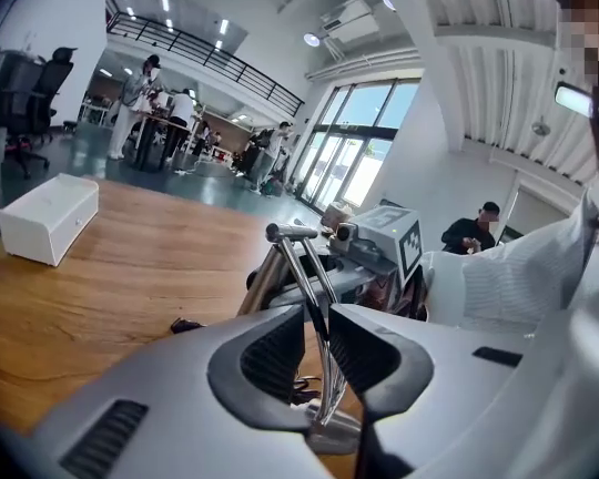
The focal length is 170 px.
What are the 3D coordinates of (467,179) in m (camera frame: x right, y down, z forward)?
(2.605, -0.897, 1.774)

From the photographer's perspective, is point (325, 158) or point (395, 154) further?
point (325, 158)

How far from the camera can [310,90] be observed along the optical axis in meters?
5.038

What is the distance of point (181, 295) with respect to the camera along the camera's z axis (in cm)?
29.8

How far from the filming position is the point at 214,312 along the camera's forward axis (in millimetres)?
306

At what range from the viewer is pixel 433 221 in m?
2.204

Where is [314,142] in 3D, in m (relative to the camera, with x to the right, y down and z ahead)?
(0.463, -3.247, 5.038)

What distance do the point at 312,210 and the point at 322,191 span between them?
24.47 inches

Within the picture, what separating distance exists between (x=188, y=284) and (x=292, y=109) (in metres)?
7.049

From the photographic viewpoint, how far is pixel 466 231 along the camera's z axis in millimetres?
1199

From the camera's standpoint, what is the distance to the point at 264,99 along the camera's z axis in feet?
15.129

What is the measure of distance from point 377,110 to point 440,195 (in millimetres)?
3006

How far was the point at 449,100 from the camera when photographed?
110.4 centimetres

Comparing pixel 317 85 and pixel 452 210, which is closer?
pixel 452 210

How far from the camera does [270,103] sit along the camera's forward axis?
478.0 cm

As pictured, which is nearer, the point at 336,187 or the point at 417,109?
the point at 417,109

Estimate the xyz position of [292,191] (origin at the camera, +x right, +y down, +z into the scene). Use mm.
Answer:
(-261, -1646, 5565)

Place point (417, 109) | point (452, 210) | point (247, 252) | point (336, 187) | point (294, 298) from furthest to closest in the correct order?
point (336, 187)
point (417, 109)
point (452, 210)
point (247, 252)
point (294, 298)

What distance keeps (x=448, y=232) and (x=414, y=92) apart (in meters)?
3.887

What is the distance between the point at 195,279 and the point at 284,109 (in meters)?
6.896

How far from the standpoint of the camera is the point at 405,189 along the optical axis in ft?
8.426

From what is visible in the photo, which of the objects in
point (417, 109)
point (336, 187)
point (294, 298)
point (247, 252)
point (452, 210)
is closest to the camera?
point (294, 298)

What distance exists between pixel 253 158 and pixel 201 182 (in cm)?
140.6
